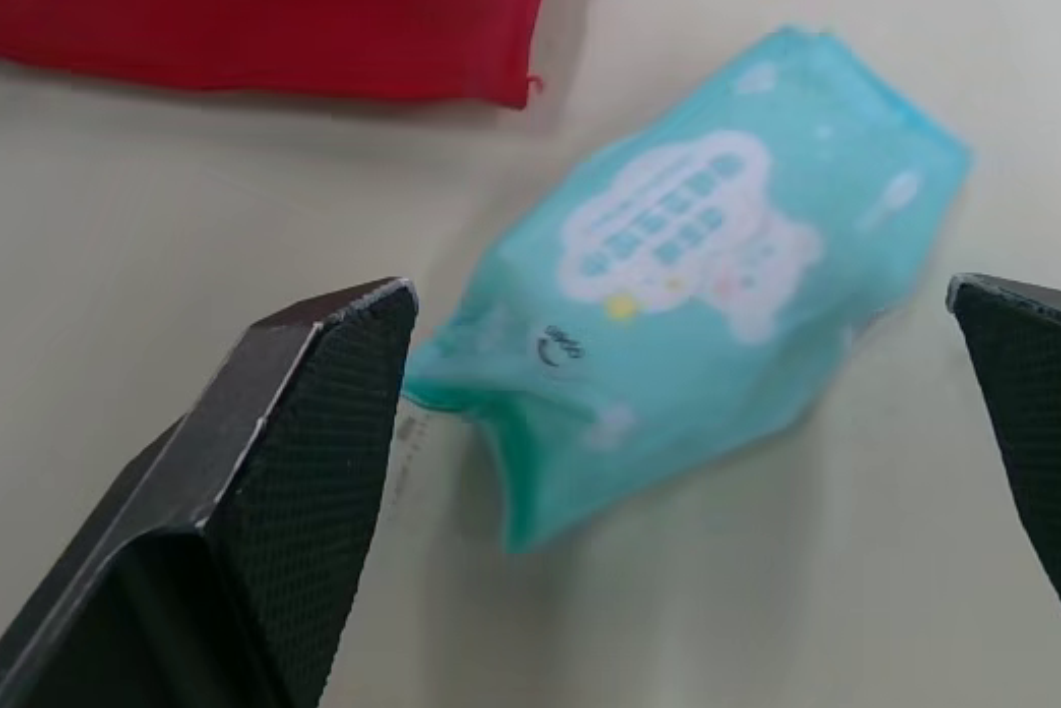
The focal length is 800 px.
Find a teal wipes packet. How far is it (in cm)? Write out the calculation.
Pixel: (692, 230)
Endpoints: (601, 152), (788, 423)
Apparent size = √((788 − 601)² + (423 − 152)²) = 329 px
Real size ≈ 5.4 cm
Distance from the camera = focal length × real size / apparent size = 800 × 5.4 / 329 = 13.1 cm
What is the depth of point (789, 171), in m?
0.132
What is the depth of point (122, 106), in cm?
15.7
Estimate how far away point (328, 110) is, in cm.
15.7
